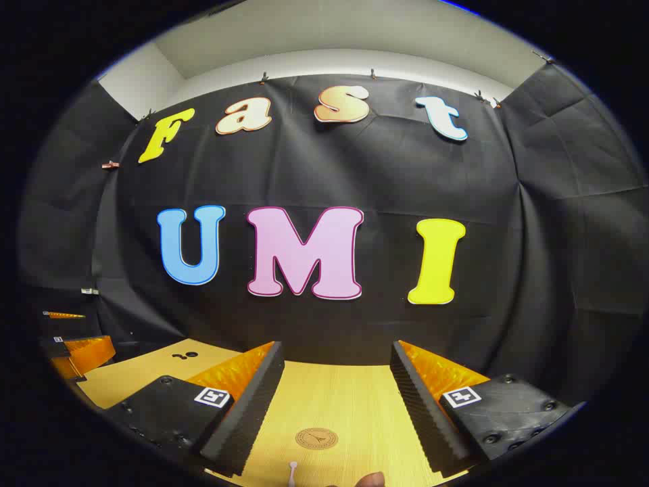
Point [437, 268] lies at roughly 0.62m from the camera.
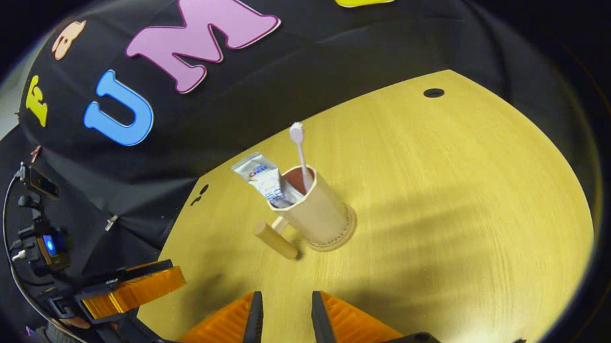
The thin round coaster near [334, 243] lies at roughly 0.27m from the camera.
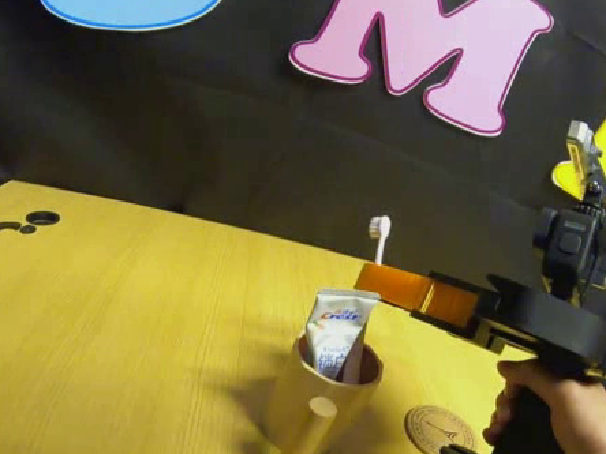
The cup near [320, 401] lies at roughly 0.28m from the camera.
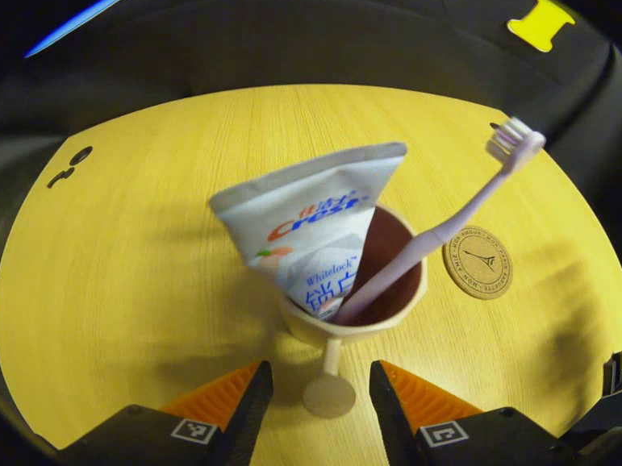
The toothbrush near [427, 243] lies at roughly 0.11m from the camera.
